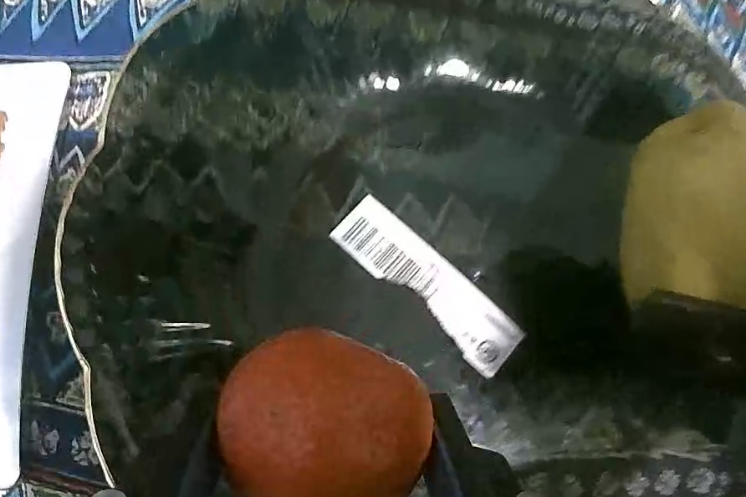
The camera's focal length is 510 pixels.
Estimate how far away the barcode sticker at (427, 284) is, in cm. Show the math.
Actual size ≈ 7.6 cm
Endpoints: (348, 212), (509, 358)
Apparent size = sqrt((509 - 348)^2 + (358 - 212)^2) = 217 px
Distance from the camera = focal length * actual size / apparent size = 510 * 7.6 / 217 = 17.9 cm
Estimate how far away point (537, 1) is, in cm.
16.4
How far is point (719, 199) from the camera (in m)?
0.090
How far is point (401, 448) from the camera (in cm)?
9.5
